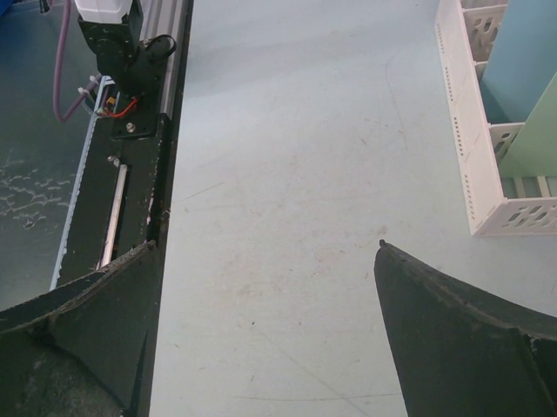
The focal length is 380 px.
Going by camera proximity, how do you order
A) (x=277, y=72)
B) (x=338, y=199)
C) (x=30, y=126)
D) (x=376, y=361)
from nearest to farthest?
(x=376, y=361) < (x=338, y=199) < (x=277, y=72) < (x=30, y=126)

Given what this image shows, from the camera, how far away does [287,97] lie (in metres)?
0.538

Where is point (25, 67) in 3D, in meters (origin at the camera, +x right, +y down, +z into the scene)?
(-0.465, -0.260, 0.672)

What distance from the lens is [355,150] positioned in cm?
48.3

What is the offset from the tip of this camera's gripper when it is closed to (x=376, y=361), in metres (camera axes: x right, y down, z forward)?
(0.104, 0.139, 0.231)

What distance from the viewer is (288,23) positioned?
0.599 meters

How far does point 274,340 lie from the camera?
0.406 m

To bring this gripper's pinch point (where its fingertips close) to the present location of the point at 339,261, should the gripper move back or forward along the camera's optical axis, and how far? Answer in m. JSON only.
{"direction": "forward", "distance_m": 0.279}

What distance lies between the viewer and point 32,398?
0.222ft

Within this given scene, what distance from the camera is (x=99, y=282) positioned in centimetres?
9.9

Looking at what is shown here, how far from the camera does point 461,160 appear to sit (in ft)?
1.449

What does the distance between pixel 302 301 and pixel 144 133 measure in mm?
335

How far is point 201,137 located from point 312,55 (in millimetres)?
207

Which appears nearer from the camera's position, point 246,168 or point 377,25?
point 246,168

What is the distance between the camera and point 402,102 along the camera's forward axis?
500mm

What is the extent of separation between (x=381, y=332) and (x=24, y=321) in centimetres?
37.0

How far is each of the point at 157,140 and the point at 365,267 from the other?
345 mm

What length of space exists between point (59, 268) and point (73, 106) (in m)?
0.277

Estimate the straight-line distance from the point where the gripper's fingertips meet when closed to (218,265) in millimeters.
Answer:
315

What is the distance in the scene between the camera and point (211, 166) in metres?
0.513

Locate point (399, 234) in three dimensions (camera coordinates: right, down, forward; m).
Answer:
(0.138, 0.030, 0.429)

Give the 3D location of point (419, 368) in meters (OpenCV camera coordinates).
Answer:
(0.039, 0.045, 0.105)

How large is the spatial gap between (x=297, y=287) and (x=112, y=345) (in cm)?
33.4

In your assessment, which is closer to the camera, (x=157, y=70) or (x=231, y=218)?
(x=231, y=218)

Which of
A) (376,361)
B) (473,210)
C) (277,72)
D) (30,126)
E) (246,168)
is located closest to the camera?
(376,361)

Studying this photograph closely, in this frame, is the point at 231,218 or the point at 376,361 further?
the point at 231,218

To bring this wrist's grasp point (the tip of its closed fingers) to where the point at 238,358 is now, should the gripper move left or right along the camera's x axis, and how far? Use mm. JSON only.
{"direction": "left", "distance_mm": 39}
